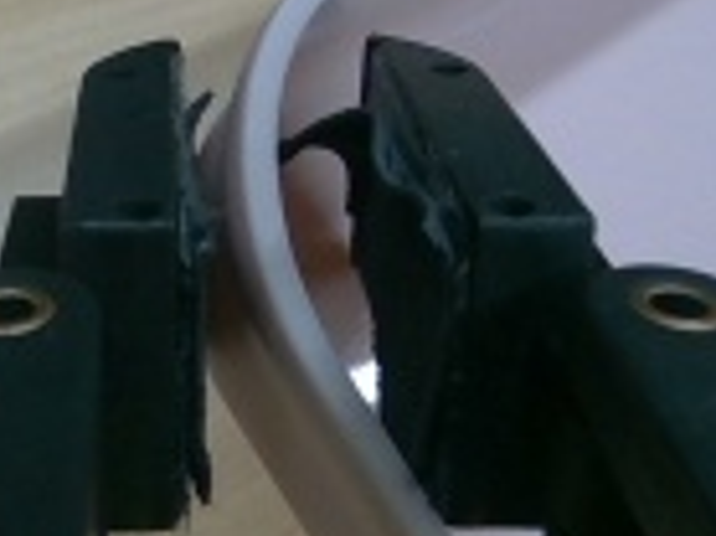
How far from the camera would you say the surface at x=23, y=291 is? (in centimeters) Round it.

8 centimeters

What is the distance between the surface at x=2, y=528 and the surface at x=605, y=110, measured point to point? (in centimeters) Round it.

16 centimeters

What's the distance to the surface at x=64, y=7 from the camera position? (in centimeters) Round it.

28 centimeters

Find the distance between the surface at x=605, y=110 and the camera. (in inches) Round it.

8 inches

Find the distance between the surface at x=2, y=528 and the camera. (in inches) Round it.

2 inches

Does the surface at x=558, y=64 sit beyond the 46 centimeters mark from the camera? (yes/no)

no

